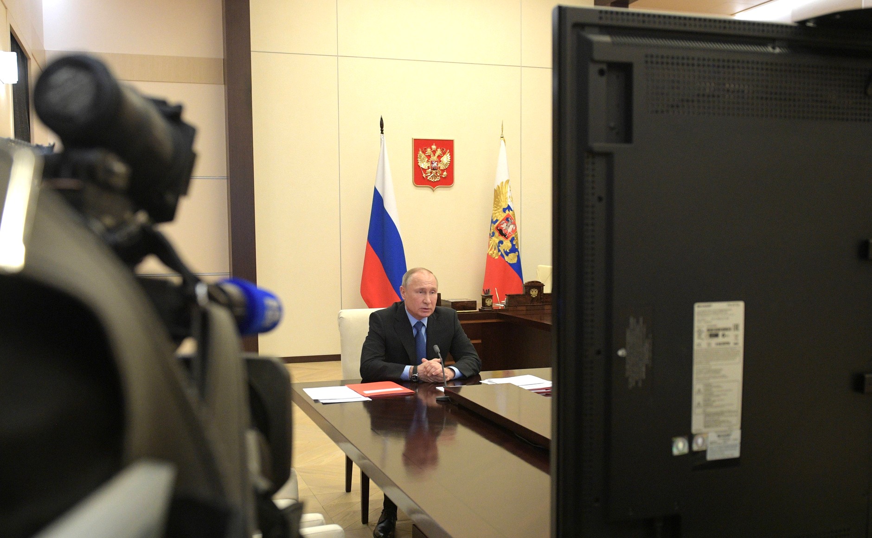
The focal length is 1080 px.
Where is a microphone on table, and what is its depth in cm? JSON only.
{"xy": [444, 380], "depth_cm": 477.6}
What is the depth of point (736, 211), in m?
2.668
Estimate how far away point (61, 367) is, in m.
2.050
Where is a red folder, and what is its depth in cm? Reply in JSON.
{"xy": [380, 389], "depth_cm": 463.9}
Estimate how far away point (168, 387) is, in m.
2.045
